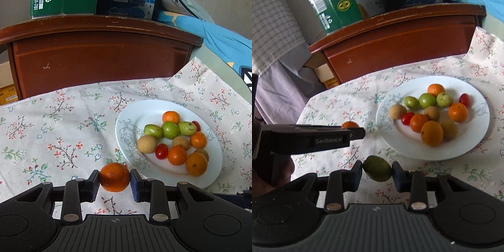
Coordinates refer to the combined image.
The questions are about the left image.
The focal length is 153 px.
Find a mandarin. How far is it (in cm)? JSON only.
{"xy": [115, 177], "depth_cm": 13.6}
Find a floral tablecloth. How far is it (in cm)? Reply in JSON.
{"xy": [34, 138], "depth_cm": 22.2}
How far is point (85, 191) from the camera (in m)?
0.10
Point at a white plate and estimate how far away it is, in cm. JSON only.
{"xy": [136, 122], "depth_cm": 26.6}
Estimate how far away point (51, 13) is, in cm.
17.2
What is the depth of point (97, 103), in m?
0.29
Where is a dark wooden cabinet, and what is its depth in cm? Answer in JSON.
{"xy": [95, 57], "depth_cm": 27.8}
